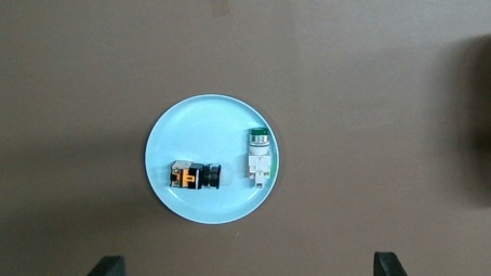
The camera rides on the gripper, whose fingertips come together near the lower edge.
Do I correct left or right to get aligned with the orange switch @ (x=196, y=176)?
Left.
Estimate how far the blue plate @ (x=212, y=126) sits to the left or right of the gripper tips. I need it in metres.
0.084 m to the left.
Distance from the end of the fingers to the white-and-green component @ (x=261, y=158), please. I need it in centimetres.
Approx. 40.5 cm.
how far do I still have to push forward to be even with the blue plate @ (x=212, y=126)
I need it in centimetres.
Approx. 42.7 cm.
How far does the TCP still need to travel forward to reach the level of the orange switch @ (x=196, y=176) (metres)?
Approx. 0.402 m.
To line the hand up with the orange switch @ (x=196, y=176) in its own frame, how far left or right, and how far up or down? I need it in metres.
0.103 m to the left / 0.072 m down.
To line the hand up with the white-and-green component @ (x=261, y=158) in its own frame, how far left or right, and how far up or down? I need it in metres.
0.015 m to the left / 0.046 m down.
